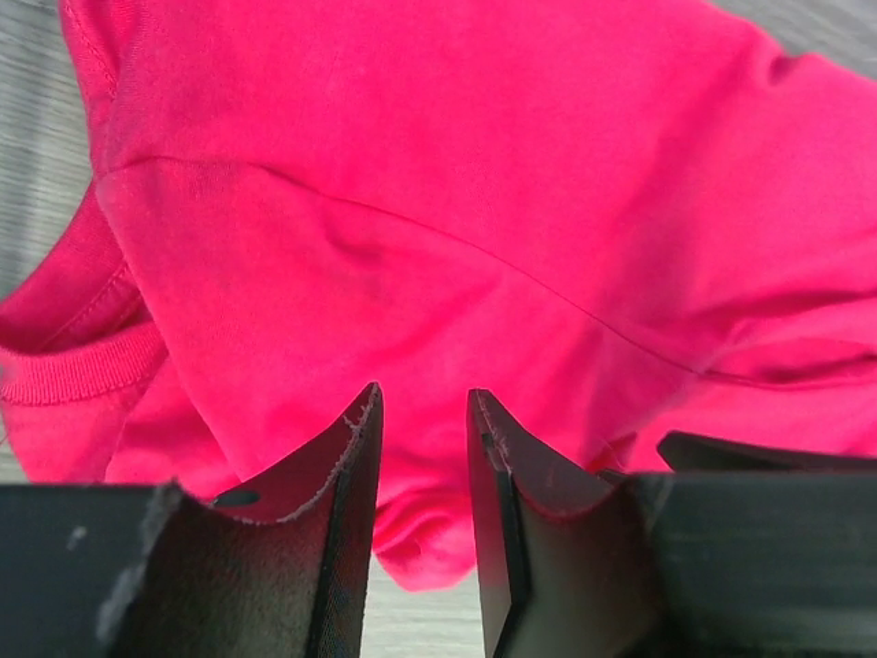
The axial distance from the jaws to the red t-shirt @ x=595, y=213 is 0.08 m.
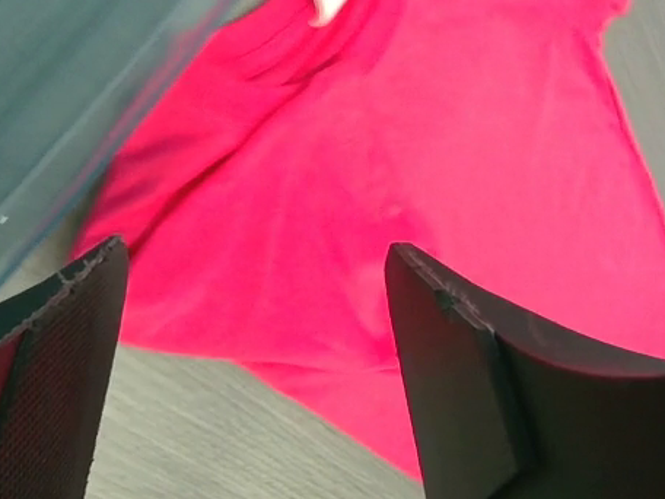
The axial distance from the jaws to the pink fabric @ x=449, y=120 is 0.18 m.
